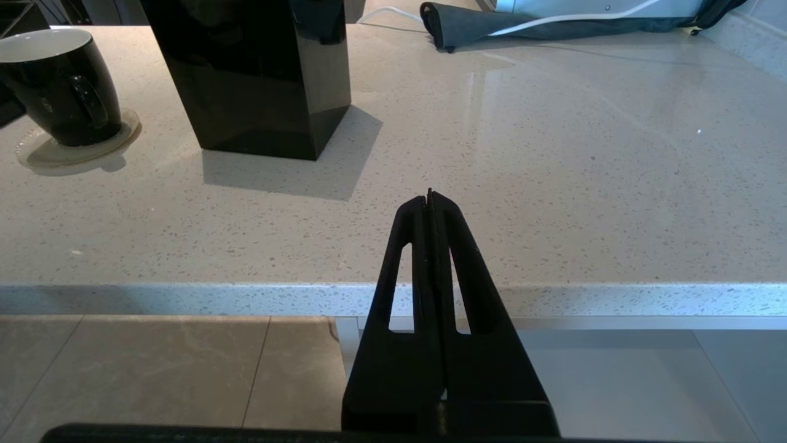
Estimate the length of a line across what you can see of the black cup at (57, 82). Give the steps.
Real span ≈ 11.9 cm
Edges: (44, 30), (73, 147)
Apparent span = √((73 - 44)² + (147 - 30)²) = 121 px
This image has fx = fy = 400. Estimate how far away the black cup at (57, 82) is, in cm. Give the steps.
Distance from the camera = focal length · real span / apparent span = 400 · 11.9 / 121 = 39.3 cm
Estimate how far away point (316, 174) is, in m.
0.382
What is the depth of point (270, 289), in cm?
28.6
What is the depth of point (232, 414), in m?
1.050
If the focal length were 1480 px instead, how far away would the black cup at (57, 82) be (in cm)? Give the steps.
Distance from the camera = focal length · real span / apparent span = 1480 · 11.9 / 121 = 145.6 cm
